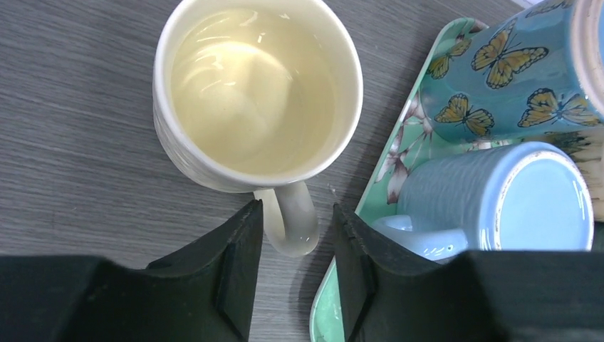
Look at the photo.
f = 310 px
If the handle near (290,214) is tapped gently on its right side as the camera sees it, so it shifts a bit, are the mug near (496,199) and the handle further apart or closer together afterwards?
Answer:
further apart
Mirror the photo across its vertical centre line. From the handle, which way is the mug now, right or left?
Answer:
left
